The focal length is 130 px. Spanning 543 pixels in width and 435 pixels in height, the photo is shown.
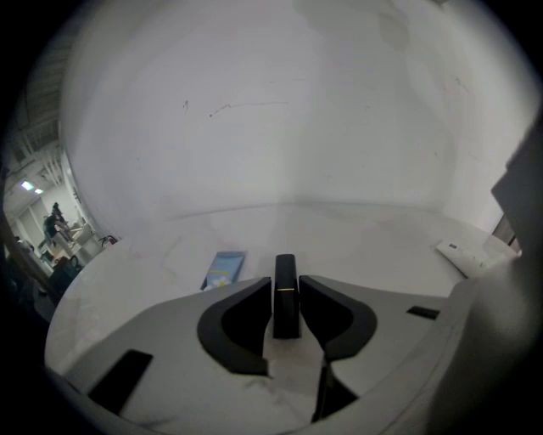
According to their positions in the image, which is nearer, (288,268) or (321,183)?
(288,268)

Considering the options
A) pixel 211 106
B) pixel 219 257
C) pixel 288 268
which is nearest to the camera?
pixel 288 268

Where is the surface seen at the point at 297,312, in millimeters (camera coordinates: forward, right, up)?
(89, 16, -79)

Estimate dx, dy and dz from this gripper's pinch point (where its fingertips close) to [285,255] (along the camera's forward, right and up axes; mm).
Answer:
(13, 0, 13)

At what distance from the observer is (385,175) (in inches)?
7.41

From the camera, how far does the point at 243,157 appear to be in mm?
205

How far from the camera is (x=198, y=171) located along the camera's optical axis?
0.221 m

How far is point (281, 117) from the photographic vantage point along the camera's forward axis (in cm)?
16.7

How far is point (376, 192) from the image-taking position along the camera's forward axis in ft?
0.682

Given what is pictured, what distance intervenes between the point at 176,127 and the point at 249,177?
0.579 feet

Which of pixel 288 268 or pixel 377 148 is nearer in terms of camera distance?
pixel 288 268

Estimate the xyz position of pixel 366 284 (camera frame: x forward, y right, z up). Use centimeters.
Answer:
(10.4, 8.9, -7.0)

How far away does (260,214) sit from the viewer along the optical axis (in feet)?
0.706

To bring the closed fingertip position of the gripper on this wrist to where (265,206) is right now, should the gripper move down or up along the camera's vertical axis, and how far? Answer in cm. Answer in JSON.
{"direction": "up", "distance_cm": 7.0}

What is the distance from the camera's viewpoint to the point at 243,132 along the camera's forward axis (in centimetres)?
18.3

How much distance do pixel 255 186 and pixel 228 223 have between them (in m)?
0.084

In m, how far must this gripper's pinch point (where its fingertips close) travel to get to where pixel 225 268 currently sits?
0.063

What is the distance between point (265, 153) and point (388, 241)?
9.07 inches

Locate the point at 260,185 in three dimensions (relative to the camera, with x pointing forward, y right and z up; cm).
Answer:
(22.8, -3.3, 5.4)

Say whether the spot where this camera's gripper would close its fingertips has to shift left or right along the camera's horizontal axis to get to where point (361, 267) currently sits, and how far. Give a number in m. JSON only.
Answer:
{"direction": "right", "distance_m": 0.083}

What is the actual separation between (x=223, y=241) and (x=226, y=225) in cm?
3.6

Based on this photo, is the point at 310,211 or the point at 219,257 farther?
the point at 310,211

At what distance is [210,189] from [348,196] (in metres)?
0.270

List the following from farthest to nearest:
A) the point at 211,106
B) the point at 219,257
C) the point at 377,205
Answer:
the point at 377,205, the point at 211,106, the point at 219,257

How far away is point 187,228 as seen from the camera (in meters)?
0.195

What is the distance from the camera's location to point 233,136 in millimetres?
187
